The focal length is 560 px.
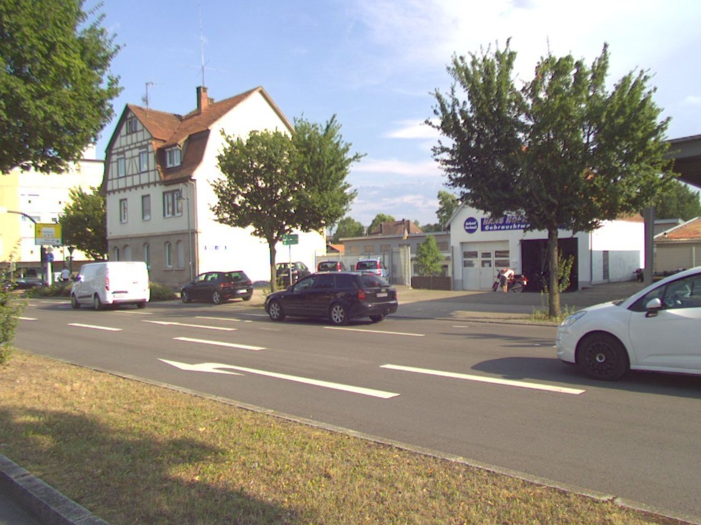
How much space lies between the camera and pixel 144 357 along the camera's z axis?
993cm

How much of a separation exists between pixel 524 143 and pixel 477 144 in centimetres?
131

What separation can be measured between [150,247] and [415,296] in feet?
84.3

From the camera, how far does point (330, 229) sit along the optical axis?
77.8ft

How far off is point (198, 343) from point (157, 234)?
81.7 feet

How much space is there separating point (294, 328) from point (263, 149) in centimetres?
1033

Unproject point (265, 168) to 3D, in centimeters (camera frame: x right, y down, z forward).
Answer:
(-363, -391, 2444)

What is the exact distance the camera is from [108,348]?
11.4 metres

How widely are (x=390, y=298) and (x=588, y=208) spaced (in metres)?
6.52

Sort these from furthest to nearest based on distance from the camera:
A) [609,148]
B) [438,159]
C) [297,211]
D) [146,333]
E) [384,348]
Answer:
[297,211]
[438,159]
[146,333]
[609,148]
[384,348]

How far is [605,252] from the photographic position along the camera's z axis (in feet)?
96.3

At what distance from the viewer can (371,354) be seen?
9917 millimetres

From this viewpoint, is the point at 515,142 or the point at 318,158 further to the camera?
the point at 318,158

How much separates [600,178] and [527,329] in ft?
14.1

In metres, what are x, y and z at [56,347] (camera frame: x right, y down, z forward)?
(-5.95, 1.68, 11.68)

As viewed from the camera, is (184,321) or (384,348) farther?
(184,321)

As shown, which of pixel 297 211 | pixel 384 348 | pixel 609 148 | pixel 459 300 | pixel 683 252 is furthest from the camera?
pixel 683 252

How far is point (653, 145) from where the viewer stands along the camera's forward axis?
13.6m

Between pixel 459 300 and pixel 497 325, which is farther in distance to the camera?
pixel 459 300

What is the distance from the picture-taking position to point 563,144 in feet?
51.4

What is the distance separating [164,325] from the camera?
1663cm

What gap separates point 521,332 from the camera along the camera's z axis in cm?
1273

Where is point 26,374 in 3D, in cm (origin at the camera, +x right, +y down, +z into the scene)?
(-434, 147, 773)
